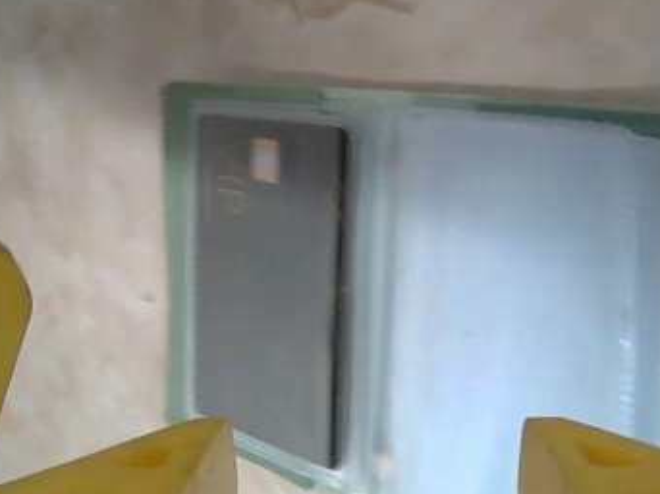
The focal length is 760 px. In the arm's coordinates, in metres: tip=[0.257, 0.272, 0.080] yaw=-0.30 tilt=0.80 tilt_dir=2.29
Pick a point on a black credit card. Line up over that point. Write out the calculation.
Black credit card: pixel (271, 178)
Where the gripper would land: (613, 333)
Offset right in the picture ≈ -0.090 m
Offset up in the picture ≈ 0.026 m
Picture right, in the arm's axes = (cos(yaw), sin(yaw)) = (cos(-0.30), sin(-0.30)) = (0.955, -0.296)
Picture up, in the arm's axes = (-sin(yaw), cos(yaw)) = (0.296, 0.955)
Move = offset right × picture right + offset up × picture up = -0.090 × (0.955, -0.296) + 0.026 × (0.296, 0.955) = (-0.078, 0.051) m
Target = tip + move = (0.257, 0.272) + (-0.078, 0.051) = (0.179, 0.323) m
Distance to move = √((-0.078)² + 0.051²) = 0.093 m
Lined up already (within 0.02 m)? 0.093 ≥ 0.02, so no
